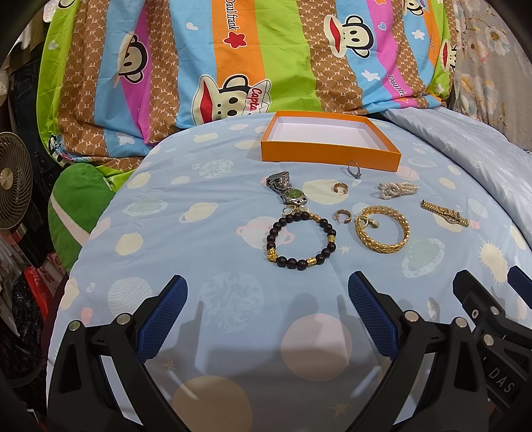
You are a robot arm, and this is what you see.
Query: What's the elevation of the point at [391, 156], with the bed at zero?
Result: 0.025 m.
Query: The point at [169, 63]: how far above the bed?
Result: 0.199 m.
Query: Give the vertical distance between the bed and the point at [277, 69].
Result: 0.122 m.
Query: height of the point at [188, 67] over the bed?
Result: 0.165 m.
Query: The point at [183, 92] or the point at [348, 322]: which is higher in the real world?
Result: The point at [183, 92].
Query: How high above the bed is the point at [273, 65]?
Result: 0.135 m.
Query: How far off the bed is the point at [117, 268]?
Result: 0.000 m.
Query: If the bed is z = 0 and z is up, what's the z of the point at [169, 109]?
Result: 0.059 m.
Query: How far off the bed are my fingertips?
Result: 0.025 m.
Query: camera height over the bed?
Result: 0.138 m.
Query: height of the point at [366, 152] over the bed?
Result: 0.026 m.
